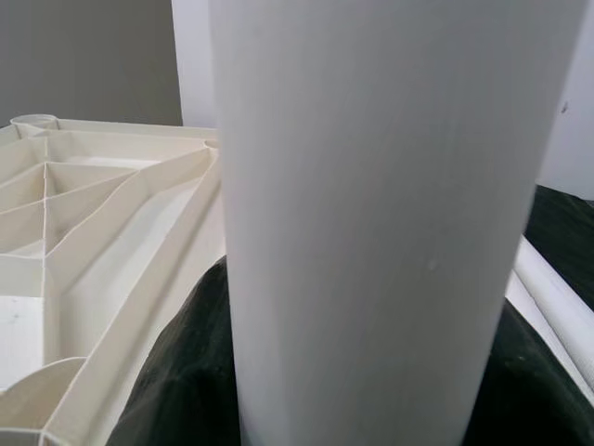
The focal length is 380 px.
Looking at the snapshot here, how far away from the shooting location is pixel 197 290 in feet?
0.229

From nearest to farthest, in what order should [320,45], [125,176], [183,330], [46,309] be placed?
1. [320,45]
2. [183,330]
3. [46,309]
4. [125,176]

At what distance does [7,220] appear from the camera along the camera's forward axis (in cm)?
25.1

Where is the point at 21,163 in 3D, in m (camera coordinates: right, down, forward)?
(-0.252, -0.050, 0.343)

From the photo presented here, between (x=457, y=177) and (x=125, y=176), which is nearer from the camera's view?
(x=457, y=177)

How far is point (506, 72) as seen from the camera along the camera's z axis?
44 mm

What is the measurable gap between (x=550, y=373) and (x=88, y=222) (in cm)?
28.0

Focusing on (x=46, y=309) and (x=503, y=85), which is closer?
(x=503, y=85)

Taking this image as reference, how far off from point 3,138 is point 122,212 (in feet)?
0.740

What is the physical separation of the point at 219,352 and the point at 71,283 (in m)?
0.206

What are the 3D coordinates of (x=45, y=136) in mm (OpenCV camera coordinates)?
(-274, -90, 407)

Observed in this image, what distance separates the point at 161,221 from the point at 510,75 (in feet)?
0.974

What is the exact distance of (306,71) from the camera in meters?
0.044

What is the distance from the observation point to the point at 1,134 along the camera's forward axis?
1.364ft

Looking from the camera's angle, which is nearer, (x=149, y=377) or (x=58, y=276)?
(x=149, y=377)

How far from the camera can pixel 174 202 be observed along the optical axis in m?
0.339

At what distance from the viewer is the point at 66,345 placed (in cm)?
17.6

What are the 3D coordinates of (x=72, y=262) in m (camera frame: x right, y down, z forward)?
(-0.141, 0.027, 0.235)

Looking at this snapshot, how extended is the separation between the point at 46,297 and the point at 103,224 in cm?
8.2

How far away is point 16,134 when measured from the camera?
0.427 meters

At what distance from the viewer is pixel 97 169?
1.112 ft

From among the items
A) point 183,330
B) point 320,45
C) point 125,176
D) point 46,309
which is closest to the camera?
point 320,45
